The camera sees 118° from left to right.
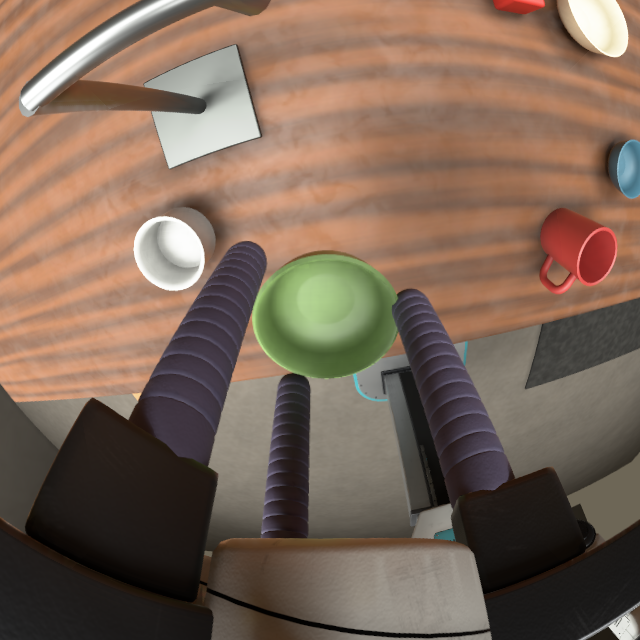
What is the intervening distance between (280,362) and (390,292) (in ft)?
0.196

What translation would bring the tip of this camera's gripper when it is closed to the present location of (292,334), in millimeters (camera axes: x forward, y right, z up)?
(15, -13, -9)

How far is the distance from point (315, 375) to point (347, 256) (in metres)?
0.062

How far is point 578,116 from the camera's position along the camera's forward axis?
236 millimetres

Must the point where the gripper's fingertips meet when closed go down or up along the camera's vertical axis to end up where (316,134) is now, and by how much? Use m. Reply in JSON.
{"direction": "up", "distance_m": 0.187}

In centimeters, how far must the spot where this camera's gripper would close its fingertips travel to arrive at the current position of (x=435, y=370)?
6.6

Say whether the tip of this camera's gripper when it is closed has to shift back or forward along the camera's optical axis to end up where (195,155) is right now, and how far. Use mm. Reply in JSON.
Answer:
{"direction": "forward", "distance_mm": 139}

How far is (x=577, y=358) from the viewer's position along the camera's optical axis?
1.588 m

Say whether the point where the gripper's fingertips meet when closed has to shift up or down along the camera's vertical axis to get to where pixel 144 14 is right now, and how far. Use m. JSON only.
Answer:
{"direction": "up", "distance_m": 0.100}

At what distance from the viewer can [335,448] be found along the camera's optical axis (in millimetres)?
2025

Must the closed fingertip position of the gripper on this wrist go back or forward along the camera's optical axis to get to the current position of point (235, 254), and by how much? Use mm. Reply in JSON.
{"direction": "back", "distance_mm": 39}

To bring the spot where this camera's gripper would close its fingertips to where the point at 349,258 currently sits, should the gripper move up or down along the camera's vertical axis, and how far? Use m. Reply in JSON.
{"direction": "up", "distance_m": 0.021}

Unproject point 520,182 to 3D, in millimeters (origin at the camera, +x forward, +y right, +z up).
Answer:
(297, 241, 166)

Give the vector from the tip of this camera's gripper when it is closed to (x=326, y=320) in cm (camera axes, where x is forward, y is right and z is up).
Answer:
(1.6, 0.4, -0.2)

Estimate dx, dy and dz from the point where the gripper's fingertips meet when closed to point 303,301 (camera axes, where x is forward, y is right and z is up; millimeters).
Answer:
(10, -7, 7)

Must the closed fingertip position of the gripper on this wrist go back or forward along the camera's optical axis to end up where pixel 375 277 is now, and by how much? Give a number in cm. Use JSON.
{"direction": "back", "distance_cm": 2.1}

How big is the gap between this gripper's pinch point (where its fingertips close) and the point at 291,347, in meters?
0.023

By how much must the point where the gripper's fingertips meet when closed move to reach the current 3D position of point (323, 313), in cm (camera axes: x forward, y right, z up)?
(1.4, 0.3, 0.1)

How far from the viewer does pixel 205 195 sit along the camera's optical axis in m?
0.313

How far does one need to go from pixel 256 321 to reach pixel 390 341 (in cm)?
6.0
